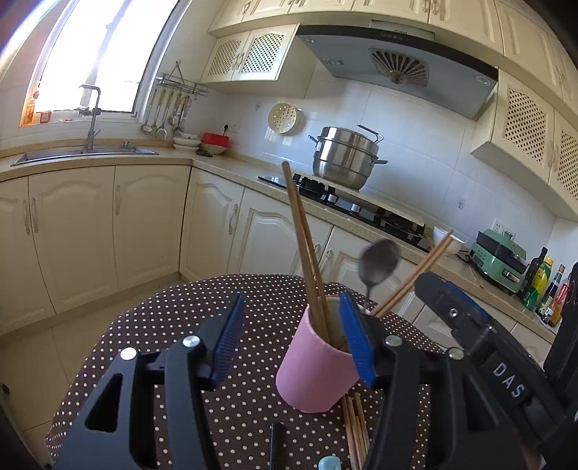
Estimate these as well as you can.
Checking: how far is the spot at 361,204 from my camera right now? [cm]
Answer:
It's about 91.0 cm away.
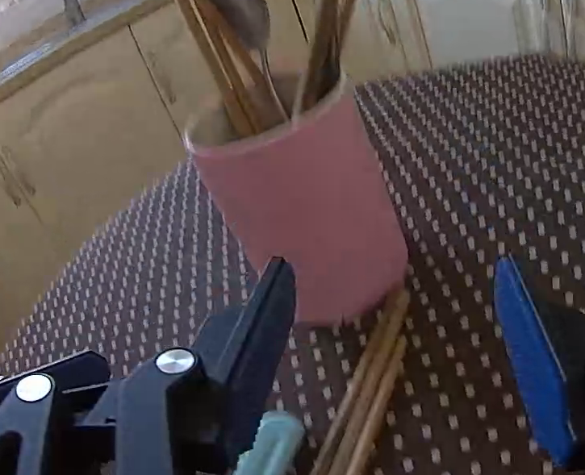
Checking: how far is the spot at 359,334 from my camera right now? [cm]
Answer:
It's about 24.0 cm away.
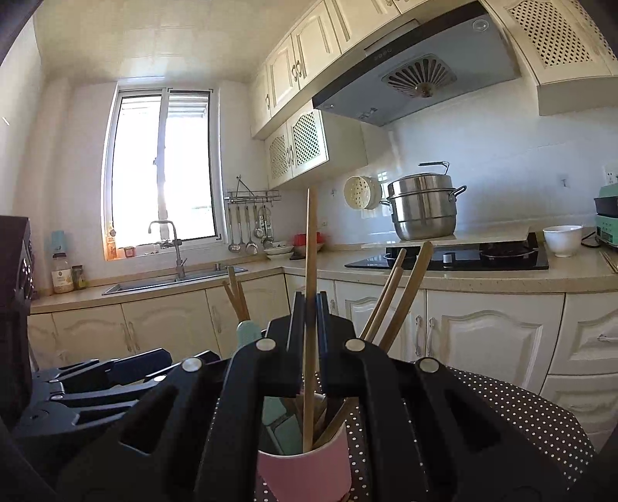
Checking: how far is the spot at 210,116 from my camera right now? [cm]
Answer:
It's about 167.5 cm away.
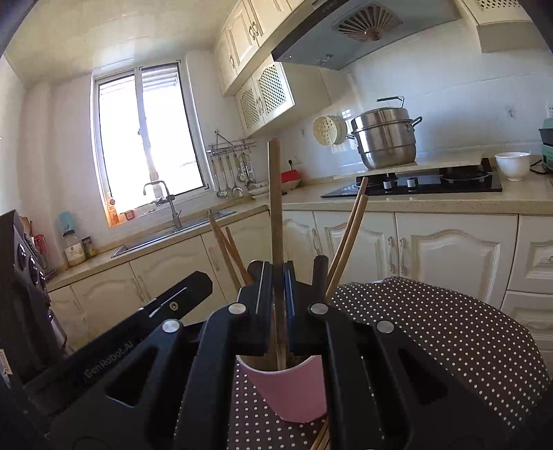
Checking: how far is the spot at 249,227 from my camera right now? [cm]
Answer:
It's about 121.4 cm away.
